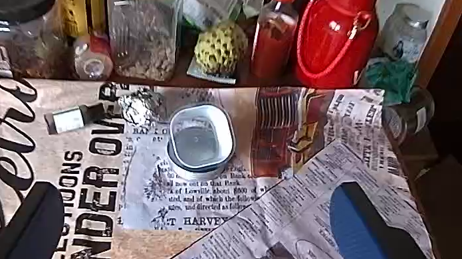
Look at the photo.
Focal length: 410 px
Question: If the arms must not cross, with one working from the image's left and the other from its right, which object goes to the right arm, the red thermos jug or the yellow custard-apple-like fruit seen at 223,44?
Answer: the red thermos jug

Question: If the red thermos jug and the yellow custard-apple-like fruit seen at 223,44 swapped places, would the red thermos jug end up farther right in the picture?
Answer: no

